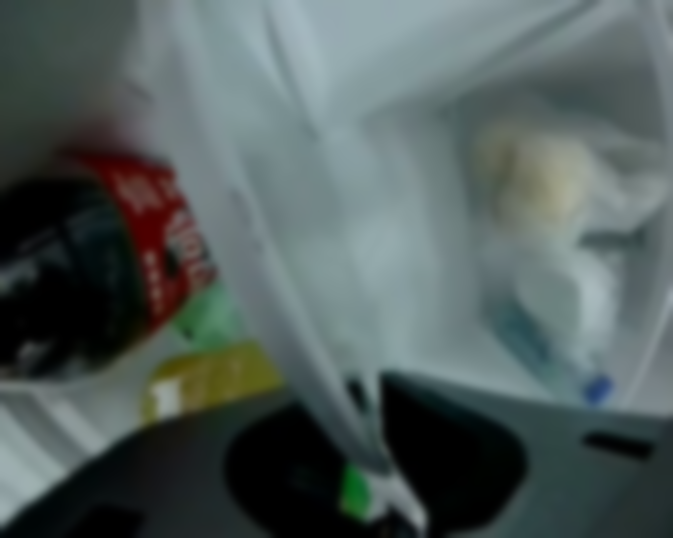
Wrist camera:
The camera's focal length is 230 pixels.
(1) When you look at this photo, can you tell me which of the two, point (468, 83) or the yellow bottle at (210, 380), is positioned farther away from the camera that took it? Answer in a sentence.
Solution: From the camera's viewpoint, the farther of point (468, 83) and the yellow bottle at (210, 380) is point (468, 83).
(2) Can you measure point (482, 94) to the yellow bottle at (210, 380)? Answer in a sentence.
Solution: Going straight from point (482, 94) to the yellow bottle at (210, 380) covers 384 millimetres.
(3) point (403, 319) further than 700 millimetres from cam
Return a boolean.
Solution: false
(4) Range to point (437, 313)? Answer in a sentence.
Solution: From where the picture was taken, point (437, 313) is about 387 millimetres away.
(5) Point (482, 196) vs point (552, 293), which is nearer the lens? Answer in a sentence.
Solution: Of point (552, 293) and point (482, 196), the one nearer the lens is point (552, 293).
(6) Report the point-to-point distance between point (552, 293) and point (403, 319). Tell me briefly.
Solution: Straight-line distance, point (552, 293) to point (403, 319): 240 millimetres.
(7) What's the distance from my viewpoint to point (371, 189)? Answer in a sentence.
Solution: Relative to the camera, point (371, 189) sits at a depth of 314 millimetres.
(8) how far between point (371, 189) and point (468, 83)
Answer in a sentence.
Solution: The distance from point (371, 189) to point (468, 83) is 182 millimetres.
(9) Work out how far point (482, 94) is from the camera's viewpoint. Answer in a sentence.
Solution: Point (482, 94) appears at a camera distance of 203 millimetres.
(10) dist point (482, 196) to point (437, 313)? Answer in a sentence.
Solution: The vector from point (482, 196) to point (437, 313) has a length of 216 millimetres.
